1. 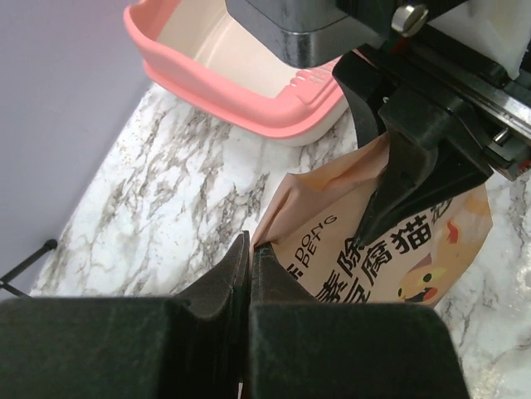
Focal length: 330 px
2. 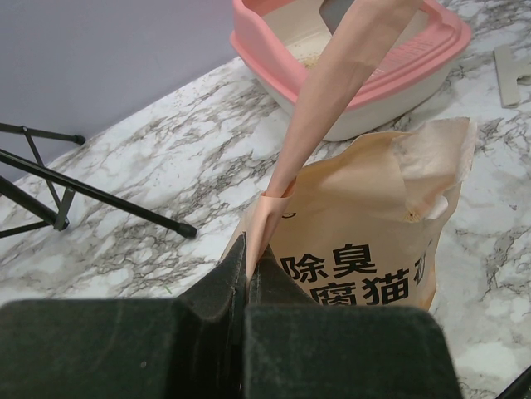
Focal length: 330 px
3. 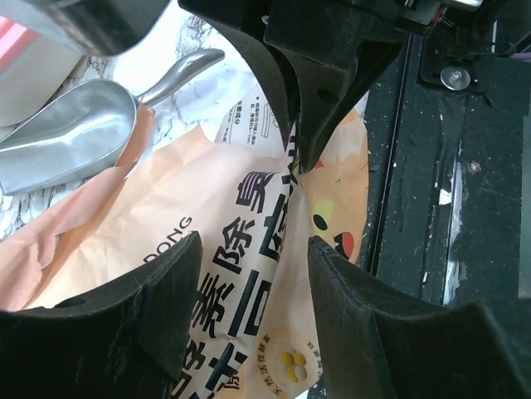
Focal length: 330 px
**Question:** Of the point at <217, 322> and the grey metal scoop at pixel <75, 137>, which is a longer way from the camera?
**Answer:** the grey metal scoop at pixel <75, 137>

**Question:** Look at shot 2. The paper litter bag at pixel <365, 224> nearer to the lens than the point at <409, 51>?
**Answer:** yes

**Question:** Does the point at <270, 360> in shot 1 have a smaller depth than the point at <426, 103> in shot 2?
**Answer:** yes

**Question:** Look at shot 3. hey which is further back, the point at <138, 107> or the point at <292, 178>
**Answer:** the point at <138, 107>

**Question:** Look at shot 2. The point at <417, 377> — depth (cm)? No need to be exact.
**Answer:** 3 cm

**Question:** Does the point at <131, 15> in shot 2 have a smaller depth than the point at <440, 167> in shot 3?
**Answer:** no

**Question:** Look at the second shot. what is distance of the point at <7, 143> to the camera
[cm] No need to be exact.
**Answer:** 60 cm

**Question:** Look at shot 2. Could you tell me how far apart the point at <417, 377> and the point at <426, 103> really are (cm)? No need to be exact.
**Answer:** 55 cm

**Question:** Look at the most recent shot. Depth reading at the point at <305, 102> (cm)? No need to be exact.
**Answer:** 12 cm

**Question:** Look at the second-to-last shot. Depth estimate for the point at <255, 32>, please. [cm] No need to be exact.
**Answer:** 49 cm

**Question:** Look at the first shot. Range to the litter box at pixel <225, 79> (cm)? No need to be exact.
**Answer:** 40 cm

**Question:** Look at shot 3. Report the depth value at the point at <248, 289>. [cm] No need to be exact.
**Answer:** 13 cm

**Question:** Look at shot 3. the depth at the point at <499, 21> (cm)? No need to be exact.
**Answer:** 36 cm

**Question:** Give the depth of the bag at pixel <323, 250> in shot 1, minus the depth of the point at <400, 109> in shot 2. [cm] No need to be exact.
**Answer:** -29 cm

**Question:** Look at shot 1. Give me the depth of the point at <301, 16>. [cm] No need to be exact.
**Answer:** 7 cm

